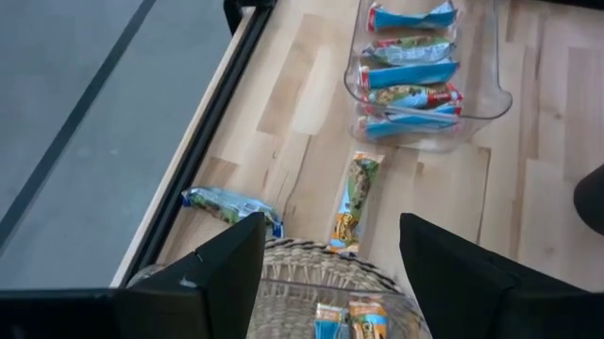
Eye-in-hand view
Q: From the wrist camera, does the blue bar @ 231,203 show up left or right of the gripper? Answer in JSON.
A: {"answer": "left"}
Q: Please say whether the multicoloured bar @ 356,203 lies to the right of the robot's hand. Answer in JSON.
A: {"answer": true}
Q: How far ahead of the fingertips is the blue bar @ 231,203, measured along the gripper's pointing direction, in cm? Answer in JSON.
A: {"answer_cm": 23.6}
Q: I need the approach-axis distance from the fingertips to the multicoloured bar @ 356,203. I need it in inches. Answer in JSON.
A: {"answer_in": 8.8}
